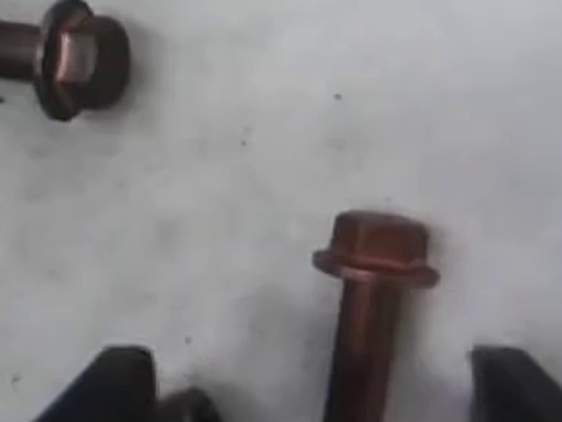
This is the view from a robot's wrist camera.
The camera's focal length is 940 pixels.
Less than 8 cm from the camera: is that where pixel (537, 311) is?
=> Nope
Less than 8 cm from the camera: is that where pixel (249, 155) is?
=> Nope
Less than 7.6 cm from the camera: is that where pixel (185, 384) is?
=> Nope
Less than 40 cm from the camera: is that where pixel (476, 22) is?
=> Yep
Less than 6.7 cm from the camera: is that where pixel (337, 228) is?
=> Nope
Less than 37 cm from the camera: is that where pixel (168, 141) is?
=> Yep
